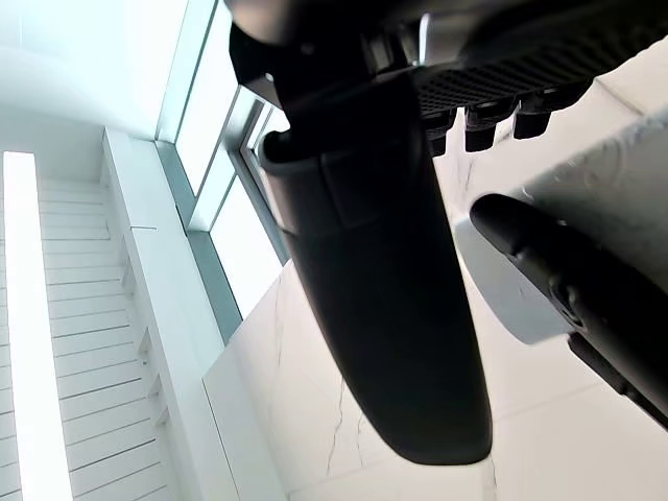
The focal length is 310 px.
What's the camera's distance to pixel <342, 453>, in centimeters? Looks like 102.5 centimeters.
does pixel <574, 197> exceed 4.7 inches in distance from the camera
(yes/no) no
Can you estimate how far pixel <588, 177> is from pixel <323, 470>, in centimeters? Around 127.7 centimeters.
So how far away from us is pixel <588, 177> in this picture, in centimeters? It's roughly 7.3 centimeters from the lens.
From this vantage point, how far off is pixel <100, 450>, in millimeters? I'd estimate 1667 millimeters.
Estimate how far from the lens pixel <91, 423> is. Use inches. Its depth is about 67.7 inches.
